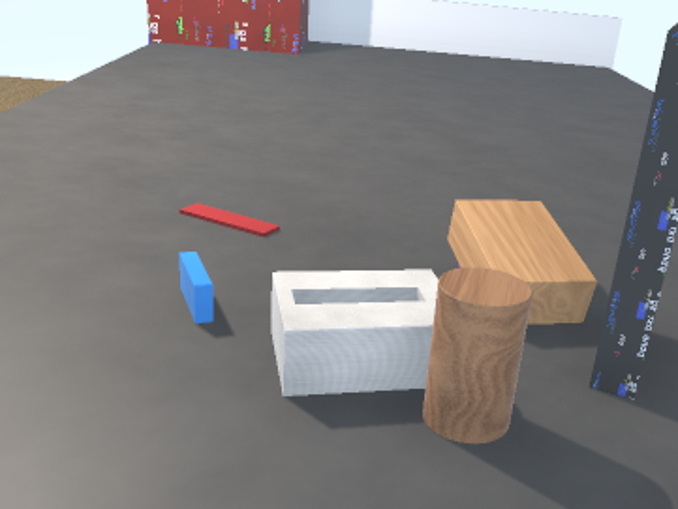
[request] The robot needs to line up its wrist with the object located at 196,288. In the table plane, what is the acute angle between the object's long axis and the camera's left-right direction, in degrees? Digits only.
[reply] 70
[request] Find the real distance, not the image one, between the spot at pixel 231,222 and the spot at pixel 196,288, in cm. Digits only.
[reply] 18.7
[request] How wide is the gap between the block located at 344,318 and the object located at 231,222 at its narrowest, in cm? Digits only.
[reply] 16.9
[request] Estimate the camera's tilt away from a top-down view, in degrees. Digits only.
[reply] 68
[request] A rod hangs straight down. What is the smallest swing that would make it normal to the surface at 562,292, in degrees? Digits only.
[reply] 80
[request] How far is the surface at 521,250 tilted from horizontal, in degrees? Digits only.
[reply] 12
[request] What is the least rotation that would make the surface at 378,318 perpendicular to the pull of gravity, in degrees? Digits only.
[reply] 1
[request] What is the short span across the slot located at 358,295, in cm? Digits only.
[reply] 2.1
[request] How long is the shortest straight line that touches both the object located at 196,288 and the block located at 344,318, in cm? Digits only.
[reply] 3.9
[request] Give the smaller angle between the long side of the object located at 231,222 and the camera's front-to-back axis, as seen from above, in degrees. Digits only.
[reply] 60
